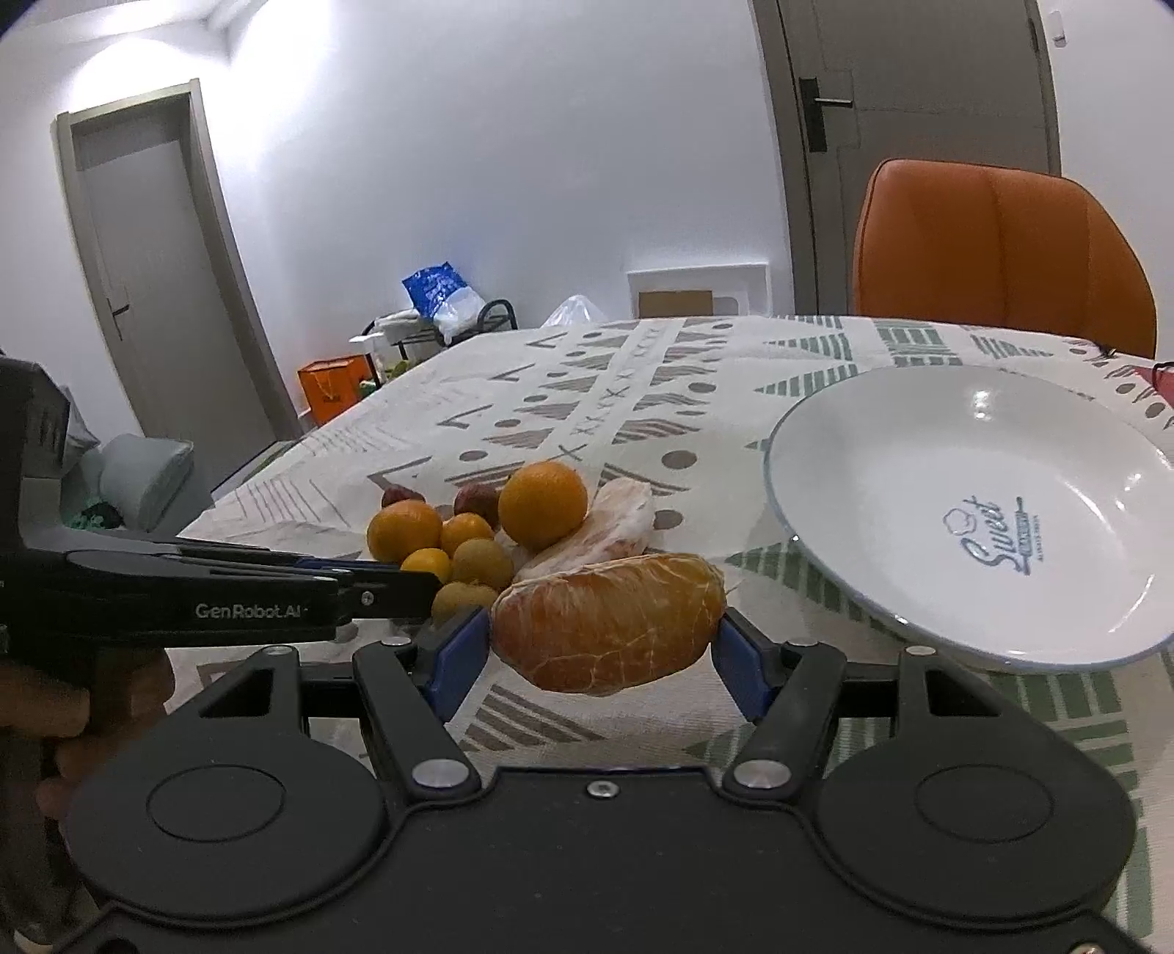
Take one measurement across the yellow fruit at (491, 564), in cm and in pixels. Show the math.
Real size ≈ 2.7 cm
Edges: (453, 555), (514, 570)
Size in pixels = √((514 - 453)² + (570 - 555)²) = 63 px
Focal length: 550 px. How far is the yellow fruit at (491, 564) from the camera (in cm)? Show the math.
Depth = focal length · real size / size in pixels = 550 · 2.7 / 63 = 23.6 cm
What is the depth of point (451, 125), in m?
1.59
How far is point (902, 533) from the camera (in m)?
0.20
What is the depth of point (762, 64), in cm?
116.8
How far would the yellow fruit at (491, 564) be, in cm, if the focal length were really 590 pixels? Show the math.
Depth = focal length · real size / size in pixels = 590 · 2.7 / 63 = 25.3 cm
